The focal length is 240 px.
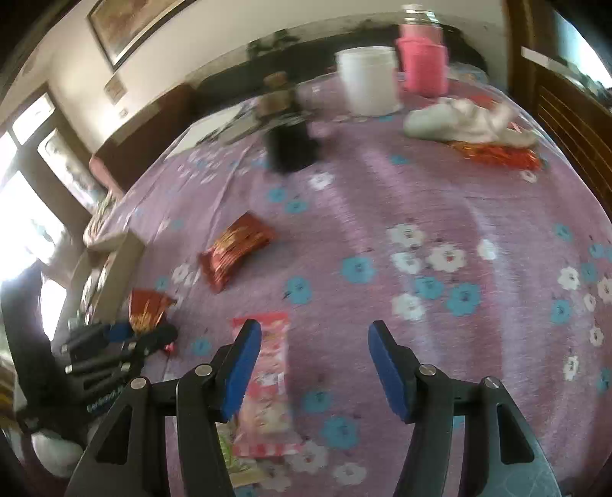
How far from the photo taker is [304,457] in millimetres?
106

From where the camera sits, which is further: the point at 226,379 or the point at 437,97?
the point at 437,97

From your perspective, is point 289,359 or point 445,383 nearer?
point 445,383

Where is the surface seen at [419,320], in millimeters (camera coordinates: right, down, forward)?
(67, 36, 134)

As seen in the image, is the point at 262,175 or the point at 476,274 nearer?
the point at 476,274

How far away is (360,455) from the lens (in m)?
0.100

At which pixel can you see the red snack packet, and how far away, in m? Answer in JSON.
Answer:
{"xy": [235, 249], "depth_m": 0.193}

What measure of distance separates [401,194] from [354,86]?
0.203 meters

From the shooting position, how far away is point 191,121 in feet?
4.398

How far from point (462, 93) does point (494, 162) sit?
0.238 metres

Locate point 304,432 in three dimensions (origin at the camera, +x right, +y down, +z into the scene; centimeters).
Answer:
(-0.4, 10.2, 11.6)

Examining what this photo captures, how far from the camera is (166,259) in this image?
24.2cm

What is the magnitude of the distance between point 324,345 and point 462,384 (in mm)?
92

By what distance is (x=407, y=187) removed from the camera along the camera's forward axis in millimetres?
188

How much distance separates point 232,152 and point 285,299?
0.299m

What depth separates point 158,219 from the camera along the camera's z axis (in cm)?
30.4

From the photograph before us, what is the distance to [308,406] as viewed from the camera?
125mm

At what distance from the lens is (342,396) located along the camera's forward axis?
0.405 feet
